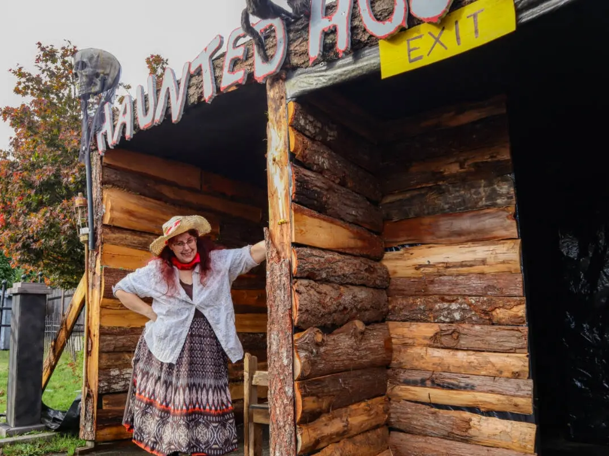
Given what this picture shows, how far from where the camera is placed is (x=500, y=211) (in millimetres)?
3551

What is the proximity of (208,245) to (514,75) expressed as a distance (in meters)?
2.61

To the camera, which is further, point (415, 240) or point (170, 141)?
point (170, 141)

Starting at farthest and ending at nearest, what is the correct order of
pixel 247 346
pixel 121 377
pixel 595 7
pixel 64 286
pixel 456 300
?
pixel 64 286
pixel 247 346
pixel 121 377
pixel 456 300
pixel 595 7

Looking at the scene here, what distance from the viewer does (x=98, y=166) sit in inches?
191

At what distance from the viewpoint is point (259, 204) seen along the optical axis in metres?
6.27

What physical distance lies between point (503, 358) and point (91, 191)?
3882 mm

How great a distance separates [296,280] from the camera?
10.1ft

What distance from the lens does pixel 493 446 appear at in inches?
131

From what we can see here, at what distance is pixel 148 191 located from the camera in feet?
16.9

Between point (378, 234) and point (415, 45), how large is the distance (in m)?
1.73

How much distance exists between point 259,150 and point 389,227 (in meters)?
1.78

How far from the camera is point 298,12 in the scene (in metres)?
3.20

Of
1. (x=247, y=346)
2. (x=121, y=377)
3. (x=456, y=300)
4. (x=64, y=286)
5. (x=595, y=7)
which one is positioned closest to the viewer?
(x=595, y=7)

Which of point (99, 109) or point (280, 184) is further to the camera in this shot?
point (99, 109)

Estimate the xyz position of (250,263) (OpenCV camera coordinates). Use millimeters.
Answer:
(-419, 279, 3860)

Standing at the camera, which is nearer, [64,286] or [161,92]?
[161,92]

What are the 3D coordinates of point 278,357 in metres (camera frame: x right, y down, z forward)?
(-0.16, 0.81, 3.06)

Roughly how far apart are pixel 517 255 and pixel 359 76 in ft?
5.46

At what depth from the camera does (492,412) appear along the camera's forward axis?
11.1ft

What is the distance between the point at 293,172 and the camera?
3215mm

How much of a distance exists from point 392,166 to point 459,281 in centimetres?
114

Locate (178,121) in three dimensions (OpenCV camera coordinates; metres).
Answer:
(-1.03, -0.87, 4.05)
